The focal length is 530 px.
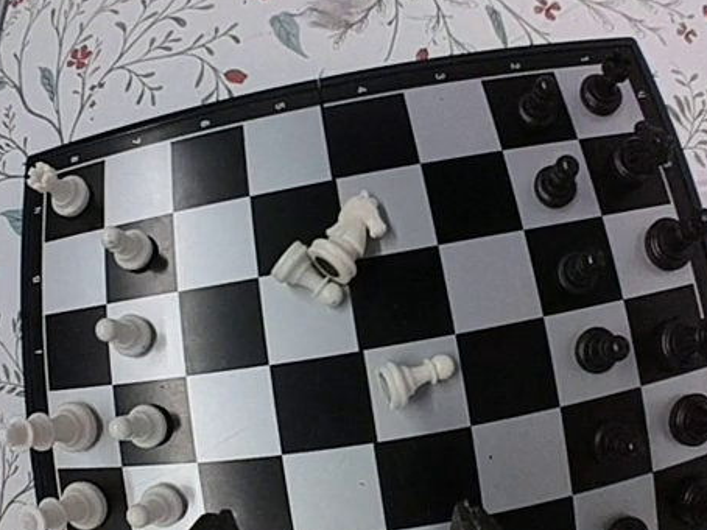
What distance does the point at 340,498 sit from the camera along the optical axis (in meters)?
0.17

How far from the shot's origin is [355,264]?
0.606 ft

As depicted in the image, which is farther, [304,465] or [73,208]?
[73,208]

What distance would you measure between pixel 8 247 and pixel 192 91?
11.8 cm

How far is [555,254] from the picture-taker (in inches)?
7.05

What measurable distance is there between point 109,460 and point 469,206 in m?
0.16

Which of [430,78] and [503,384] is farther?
[430,78]

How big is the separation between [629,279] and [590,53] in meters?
0.10

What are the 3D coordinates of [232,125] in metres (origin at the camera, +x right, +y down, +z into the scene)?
(-0.048, -0.056, 0.203)

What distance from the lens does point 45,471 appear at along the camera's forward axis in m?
0.18

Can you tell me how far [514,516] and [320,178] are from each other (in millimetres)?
139

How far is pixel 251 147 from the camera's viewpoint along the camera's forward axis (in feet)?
0.66

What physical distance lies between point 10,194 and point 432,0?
228 mm

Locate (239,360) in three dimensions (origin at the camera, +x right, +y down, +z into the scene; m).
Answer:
(-0.040, 0.034, 0.181)

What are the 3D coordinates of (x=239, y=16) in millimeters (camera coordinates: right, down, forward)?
(-55, -121, 236)

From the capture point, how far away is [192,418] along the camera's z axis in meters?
0.18

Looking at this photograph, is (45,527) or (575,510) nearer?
(45,527)

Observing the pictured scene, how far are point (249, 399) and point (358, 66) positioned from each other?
5.76 inches

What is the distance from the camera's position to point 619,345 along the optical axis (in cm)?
14.9

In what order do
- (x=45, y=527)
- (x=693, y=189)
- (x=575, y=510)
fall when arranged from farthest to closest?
(x=693, y=189)
(x=575, y=510)
(x=45, y=527)

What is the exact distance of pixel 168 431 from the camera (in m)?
0.18

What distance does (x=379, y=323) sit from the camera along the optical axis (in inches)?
7.06

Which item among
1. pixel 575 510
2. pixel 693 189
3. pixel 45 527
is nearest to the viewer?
pixel 45 527
